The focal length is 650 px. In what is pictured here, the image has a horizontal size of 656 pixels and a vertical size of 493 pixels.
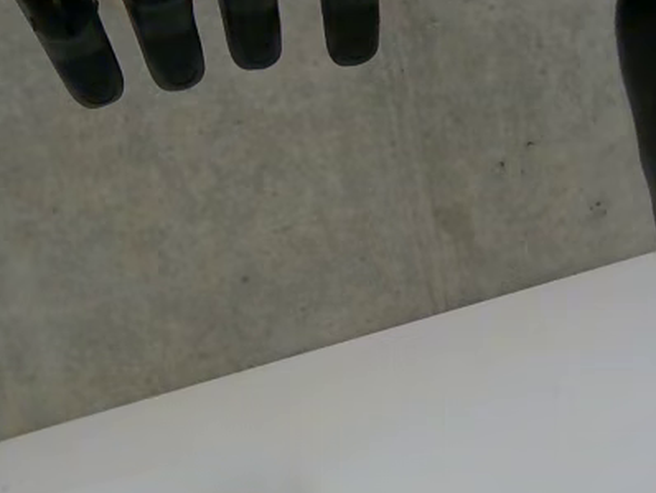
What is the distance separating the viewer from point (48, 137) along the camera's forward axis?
25.24 inches

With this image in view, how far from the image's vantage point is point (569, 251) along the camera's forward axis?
2.490 feet

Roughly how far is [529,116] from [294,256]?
0.304 metres

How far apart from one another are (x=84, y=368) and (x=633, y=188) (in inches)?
25.88

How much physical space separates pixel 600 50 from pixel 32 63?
587 mm

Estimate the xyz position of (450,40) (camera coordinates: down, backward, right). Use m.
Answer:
(-0.216, -0.681, 0.130)

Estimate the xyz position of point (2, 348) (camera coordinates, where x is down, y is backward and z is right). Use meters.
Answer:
(0.106, -0.680, -0.333)

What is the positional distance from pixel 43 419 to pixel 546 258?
591 mm

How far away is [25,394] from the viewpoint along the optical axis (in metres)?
0.694

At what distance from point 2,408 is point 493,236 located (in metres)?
0.565

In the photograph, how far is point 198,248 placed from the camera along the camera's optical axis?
0.688 meters

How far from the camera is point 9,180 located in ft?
2.114

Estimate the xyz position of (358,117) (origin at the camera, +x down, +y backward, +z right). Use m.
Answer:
(-0.134, -0.684, 0.033)

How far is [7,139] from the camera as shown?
0.636m

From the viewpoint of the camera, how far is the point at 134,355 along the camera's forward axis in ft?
2.307

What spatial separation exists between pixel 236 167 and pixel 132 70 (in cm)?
13.3

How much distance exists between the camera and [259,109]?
26.23 inches

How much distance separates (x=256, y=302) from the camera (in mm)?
711
